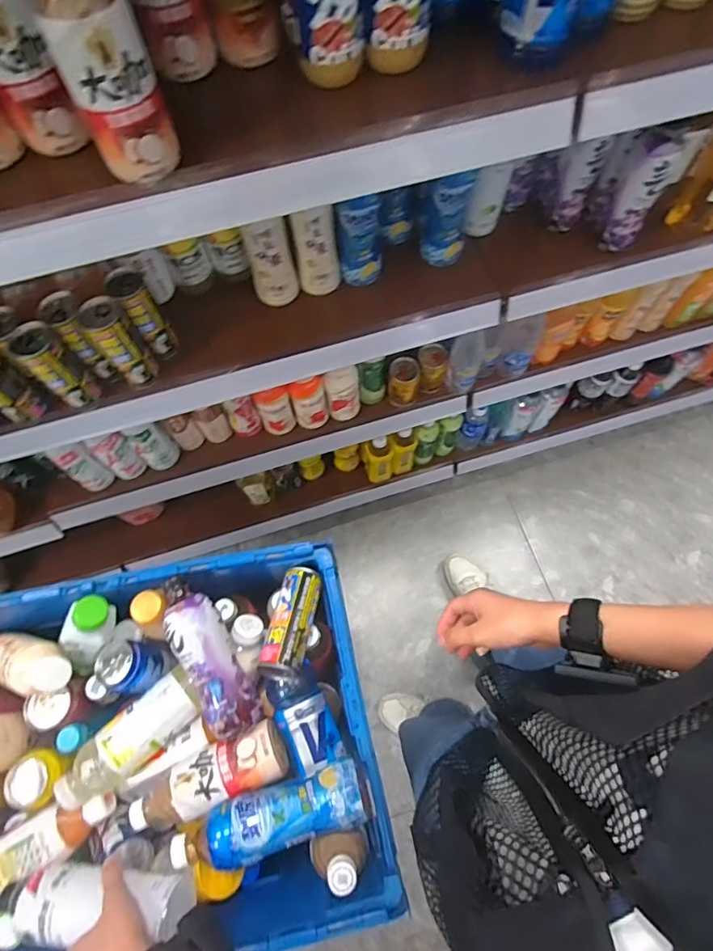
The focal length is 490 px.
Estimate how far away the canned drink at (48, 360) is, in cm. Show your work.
Edge pixels: (15, 328), (92, 405)
True size ≈ 14.7 cm
Size in the image = √((92 − 15)² + (405 − 328)²) = 109 px
Distance from the camera = focal length × true size ÷ size in the image = 490 × 14.7 ÷ 109 = 66.1 cm
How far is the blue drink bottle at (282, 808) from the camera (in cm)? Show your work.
Edge pixels: (171, 859), (367, 787)
True size ≈ 23.8 cm
Size in the image = √((367 − 171)² + (859 − 787)²) = 209 px
Distance from the camera = focal length × true size ÷ size in the image = 490 × 23.8 ÷ 209 = 55.8 cm
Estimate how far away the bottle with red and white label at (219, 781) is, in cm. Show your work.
Edge pixels: (129, 819), (284, 743)
True size ≈ 21.3 cm
Size in the image = √((284 − 129)² + (819 − 743)²) = 173 px
Distance from the camera = focal length × true size ÷ size in the image = 490 × 21.3 ÷ 173 = 60.3 cm
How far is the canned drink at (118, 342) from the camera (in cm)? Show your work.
Edge pixels: (88, 300), (144, 387)
True size ≈ 14.4 cm
Size in the image = √((144 − 88)² + (387 − 300)²) = 103 px
Distance from the camera = focal length × true size ÷ size in the image = 490 × 14.4 ÷ 103 = 68.5 cm
